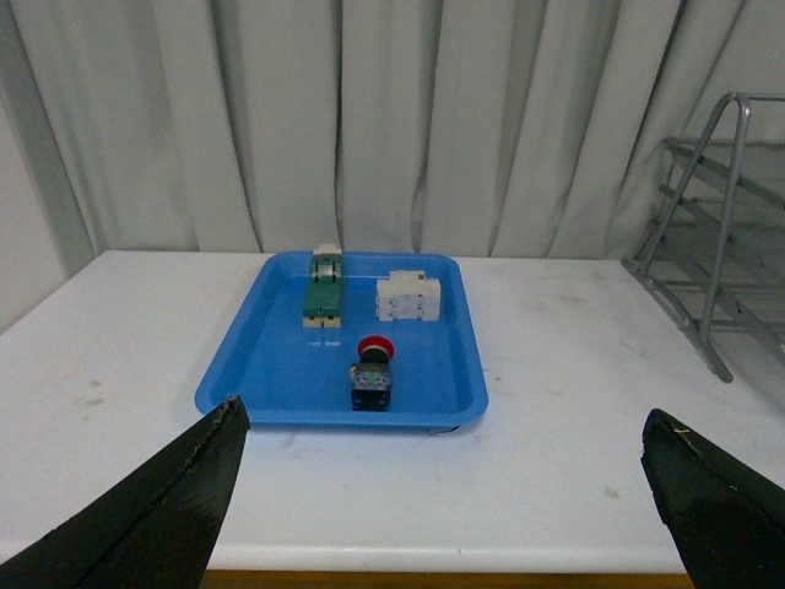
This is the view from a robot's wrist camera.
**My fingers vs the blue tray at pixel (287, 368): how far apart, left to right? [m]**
left: 0.118 m

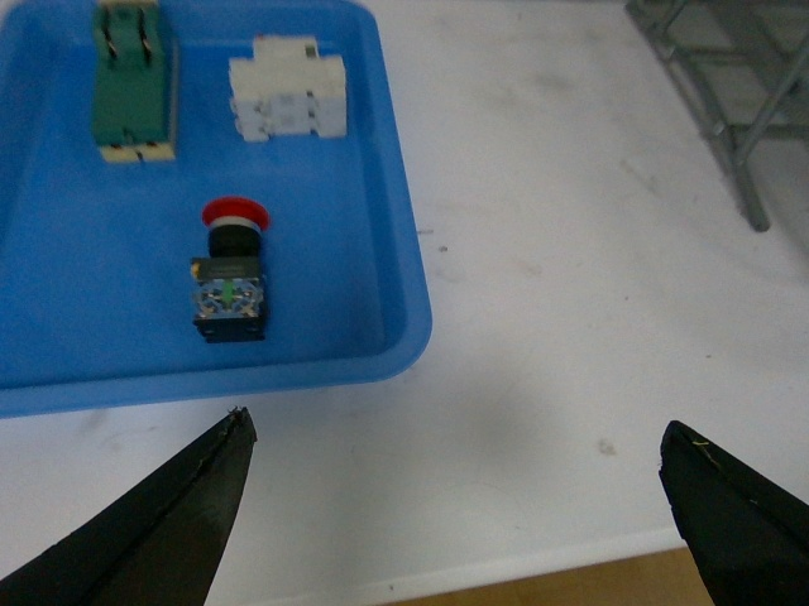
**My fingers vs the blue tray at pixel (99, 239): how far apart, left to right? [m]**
left: 0.197 m

